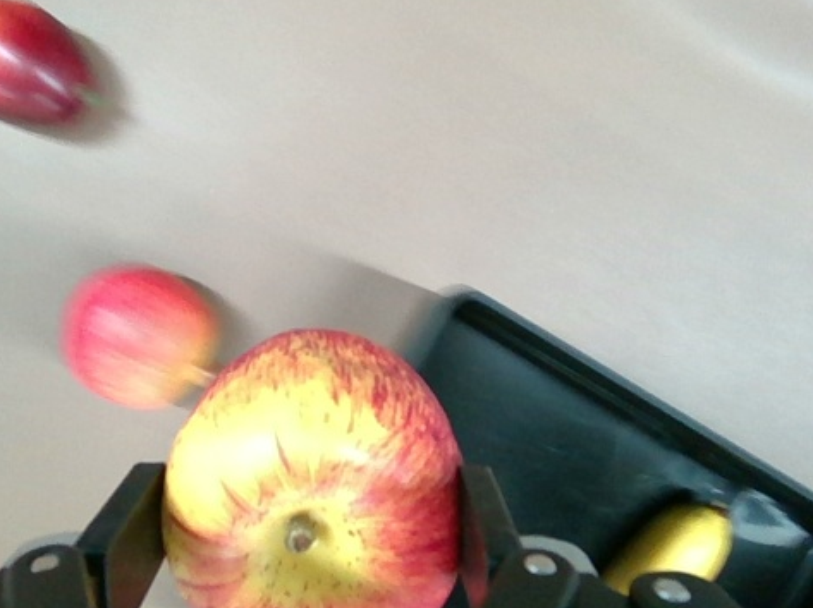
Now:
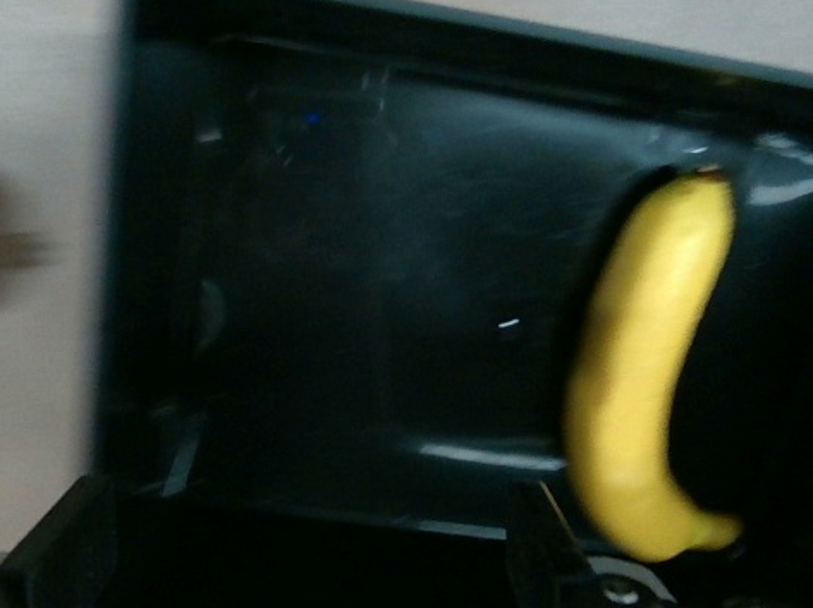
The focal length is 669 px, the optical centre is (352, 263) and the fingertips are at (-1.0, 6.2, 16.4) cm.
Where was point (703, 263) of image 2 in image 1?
[705, 569]
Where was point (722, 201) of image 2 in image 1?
[722, 531]
